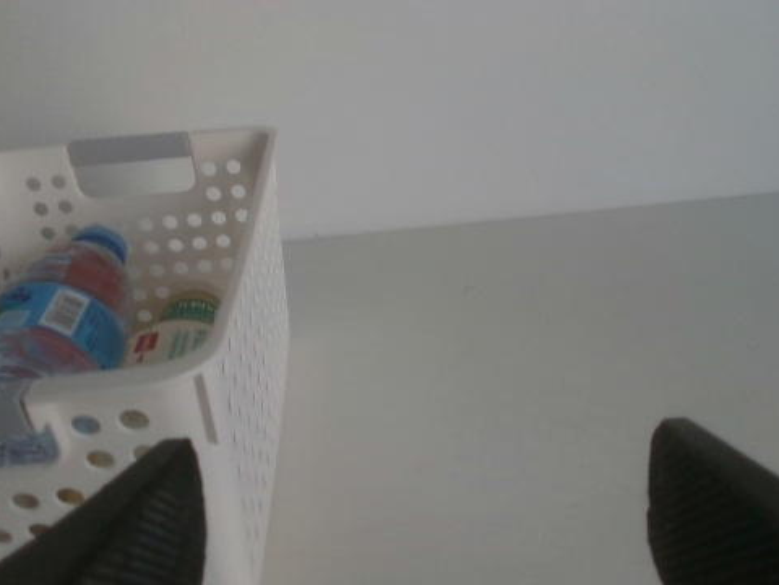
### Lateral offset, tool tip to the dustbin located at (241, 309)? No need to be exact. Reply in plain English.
My estimate is 69 mm to the left.

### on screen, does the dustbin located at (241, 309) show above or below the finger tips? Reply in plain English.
In the image, the dustbin located at (241, 309) is above the finger tips.

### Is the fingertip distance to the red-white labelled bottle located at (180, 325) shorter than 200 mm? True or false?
False.

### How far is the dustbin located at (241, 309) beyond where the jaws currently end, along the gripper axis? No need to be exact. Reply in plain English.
166 mm forward.

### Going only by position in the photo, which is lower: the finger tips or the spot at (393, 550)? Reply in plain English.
In the photo, the spot at (393, 550) appears lower than the finger tips.

